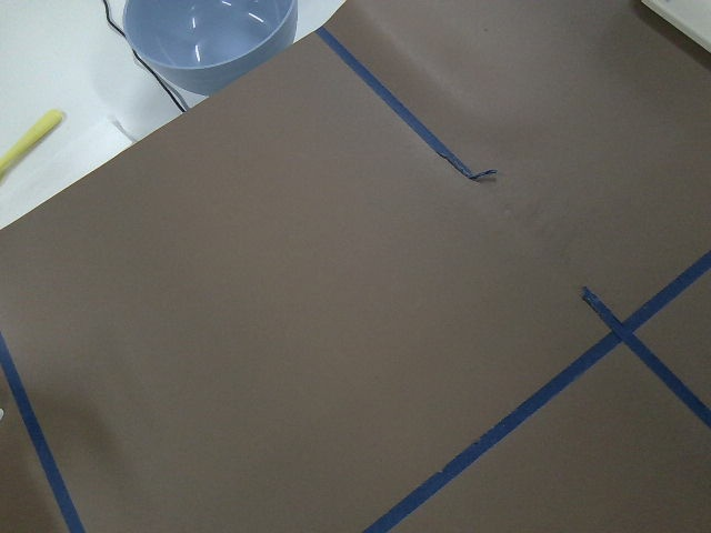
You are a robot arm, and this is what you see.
The depth at the spot at pixel (x=193, y=307) is 42 centimetres.
The depth gap between the spot at pixel (x=67, y=191) and the farther spot at pixel (x=131, y=86) is 17 centimetres.
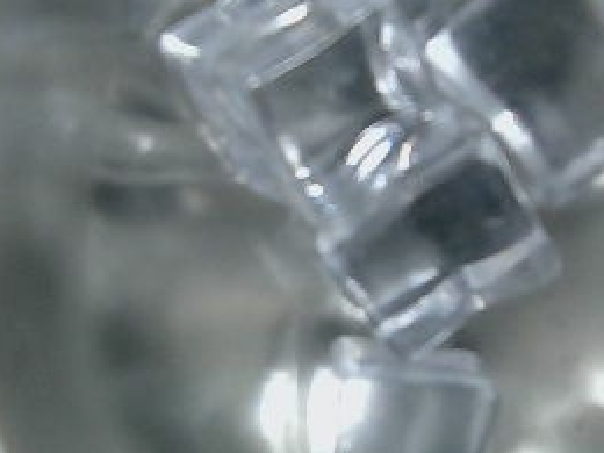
The depth at the spot at pixel (x=205, y=426) is 13 centimetres.
